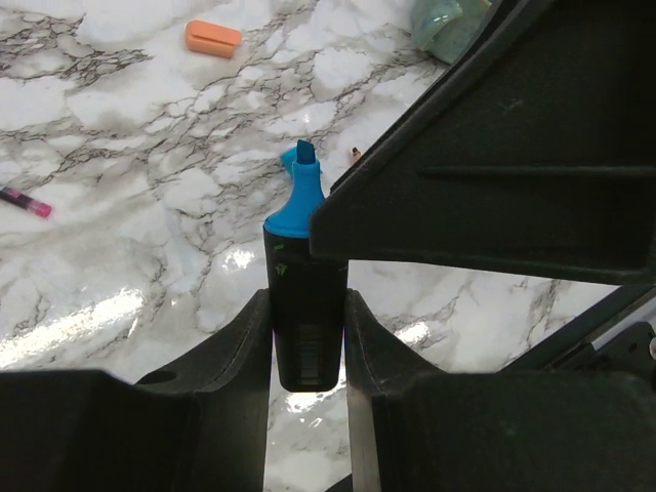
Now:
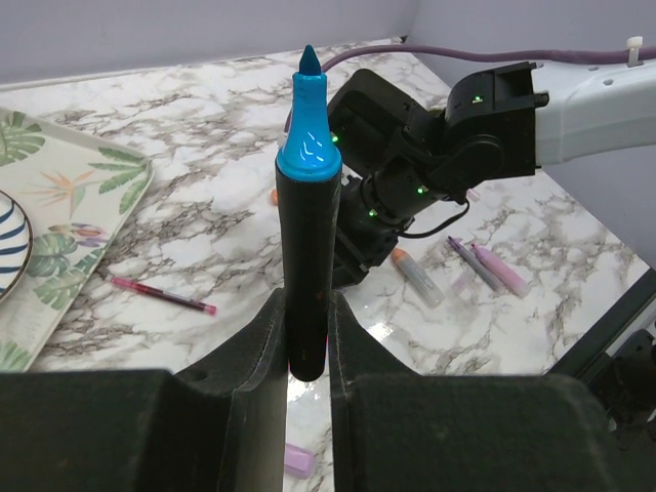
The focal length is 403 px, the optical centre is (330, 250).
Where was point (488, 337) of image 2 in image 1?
[453, 306]
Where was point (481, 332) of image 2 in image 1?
[446, 298]
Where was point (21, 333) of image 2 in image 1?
out of view
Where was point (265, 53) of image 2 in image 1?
out of view
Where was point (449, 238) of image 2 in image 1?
hidden
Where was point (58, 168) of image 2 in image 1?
out of view
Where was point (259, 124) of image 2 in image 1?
out of view
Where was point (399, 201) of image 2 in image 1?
moved
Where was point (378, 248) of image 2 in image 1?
hidden
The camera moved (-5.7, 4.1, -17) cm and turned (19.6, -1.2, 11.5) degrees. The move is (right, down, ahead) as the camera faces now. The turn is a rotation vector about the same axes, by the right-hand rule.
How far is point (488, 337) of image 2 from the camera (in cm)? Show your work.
Same point in image 1: (453, 306)
Lens distortion: small
With the camera's turn undone = (453, 306) rotated by (-19.6, 1.2, -11.5) degrees = (500, 429)
Disparity in y = 429 - 337 = 92 px
Pixels from centre = 429 - 250 = 179 px
Depth = (focal length × move down - pixels from centre × move ahead) / disparity = (403 × 4.1 - 179 × (-17)) / 92 = (1652.3 - (-3043)) / 92 = 4695.3 / 92 = 51.0 cm
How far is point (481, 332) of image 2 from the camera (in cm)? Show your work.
Same point in image 1: (446, 298)
Lens distortion: small
With the camera's turn undone = (446, 298) rotated by (-19.6, 1.2, -11.5) degrees = (490, 421)
Disparity in y = 421 - 332 = 89 px
Pixels from centre = 421 - 250 = 171 px
Depth = (focal length × move down - pixels from centre × move ahead) / disparity = (403 × 4.1 - 171 × (-17)) / 89 = (1652.3 - (-2907)) / 89 = 4559.3 / 89 = 51.2 cm
